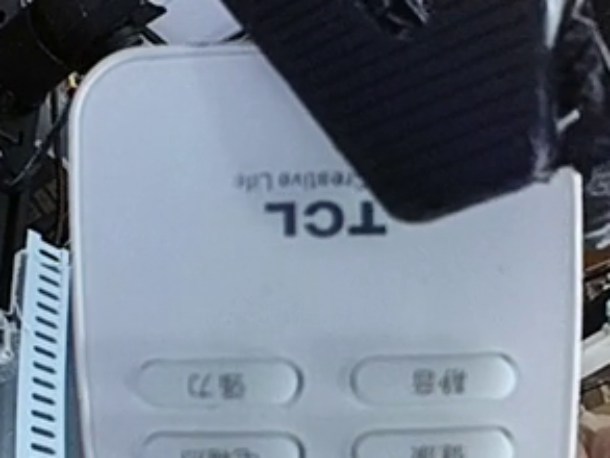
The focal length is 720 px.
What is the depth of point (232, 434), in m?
0.074
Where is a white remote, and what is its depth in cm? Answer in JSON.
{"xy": [327, 388], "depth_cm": 7.4}
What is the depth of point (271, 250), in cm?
7.2
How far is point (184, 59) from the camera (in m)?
0.071
